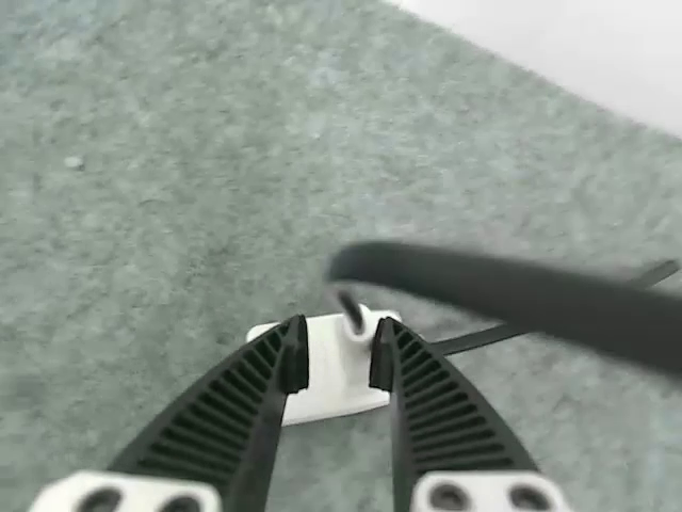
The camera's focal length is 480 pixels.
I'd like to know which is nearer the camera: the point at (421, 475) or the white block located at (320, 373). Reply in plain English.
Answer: In the depth comparison of the point at (421, 475) and the white block located at (320, 373), the closer one is the point at (421, 475).
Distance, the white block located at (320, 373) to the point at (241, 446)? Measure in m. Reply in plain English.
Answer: Taking depth into account, the white block located at (320, 373) and the point at (241, 446) are 0.069 meters apart.
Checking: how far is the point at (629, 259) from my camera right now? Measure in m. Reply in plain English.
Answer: The depth of the point at (629, 259) is 0.206 meters.
